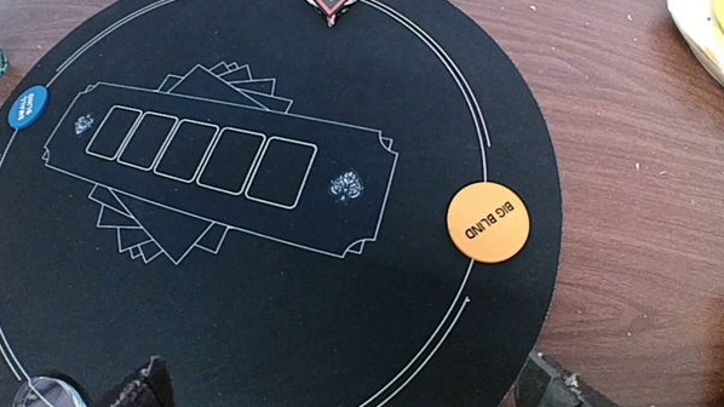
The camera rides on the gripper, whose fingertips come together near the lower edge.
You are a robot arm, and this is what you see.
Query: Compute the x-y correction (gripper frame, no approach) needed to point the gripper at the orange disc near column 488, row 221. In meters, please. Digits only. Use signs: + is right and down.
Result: [0.080, 0.029]
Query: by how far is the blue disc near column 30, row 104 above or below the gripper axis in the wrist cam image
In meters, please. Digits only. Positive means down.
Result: -0.021
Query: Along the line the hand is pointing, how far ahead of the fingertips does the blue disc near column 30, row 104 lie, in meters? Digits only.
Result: 0.236
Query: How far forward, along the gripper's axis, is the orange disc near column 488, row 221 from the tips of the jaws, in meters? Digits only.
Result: 0.129
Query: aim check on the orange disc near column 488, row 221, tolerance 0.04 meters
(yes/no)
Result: No.
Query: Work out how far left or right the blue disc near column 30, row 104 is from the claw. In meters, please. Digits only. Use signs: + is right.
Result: -0.290
